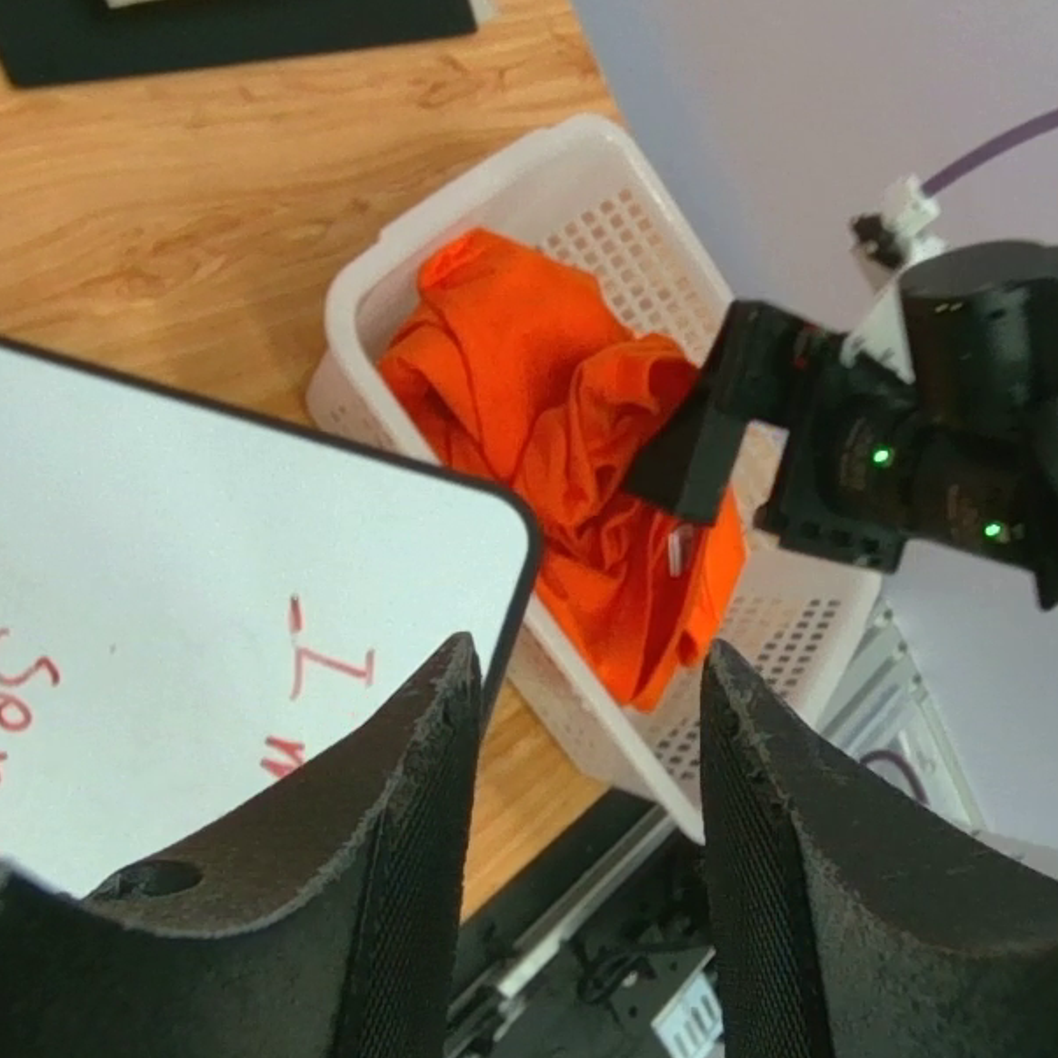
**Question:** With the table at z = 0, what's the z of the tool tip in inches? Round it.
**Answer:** 16 in

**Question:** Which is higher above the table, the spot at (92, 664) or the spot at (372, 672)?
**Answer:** the spot at (372, 672)

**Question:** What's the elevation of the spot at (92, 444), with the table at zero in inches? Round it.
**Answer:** 4 in

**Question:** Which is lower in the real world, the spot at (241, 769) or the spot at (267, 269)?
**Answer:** the spot at (267, 269)

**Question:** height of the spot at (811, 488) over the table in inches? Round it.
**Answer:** 9 in

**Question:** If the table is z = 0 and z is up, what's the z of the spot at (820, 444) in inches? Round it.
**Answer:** 9 in

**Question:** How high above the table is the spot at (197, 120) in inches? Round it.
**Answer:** 0 in

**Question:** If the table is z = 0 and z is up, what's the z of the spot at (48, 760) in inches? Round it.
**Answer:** 5 in

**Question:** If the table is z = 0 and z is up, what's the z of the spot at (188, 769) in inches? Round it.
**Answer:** 6 in

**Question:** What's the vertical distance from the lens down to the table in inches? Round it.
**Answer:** 20 in

